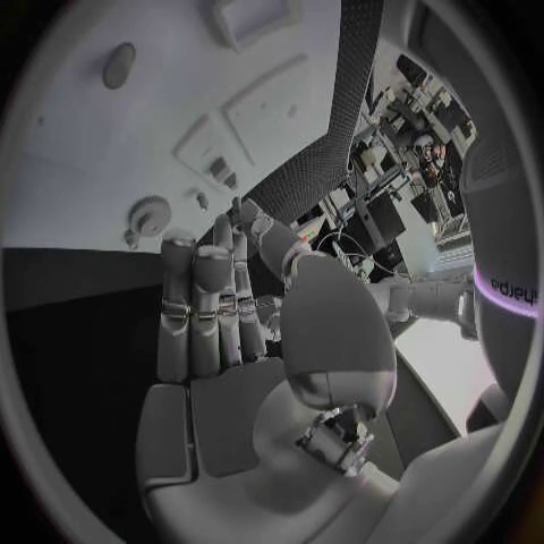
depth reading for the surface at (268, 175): 283 mm
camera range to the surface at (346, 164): 435 mm
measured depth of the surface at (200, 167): 169 mm
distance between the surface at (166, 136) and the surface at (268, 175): 208 mm
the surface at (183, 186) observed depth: 176 mm
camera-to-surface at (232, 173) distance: 203 mm
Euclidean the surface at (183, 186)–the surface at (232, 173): 74 mm
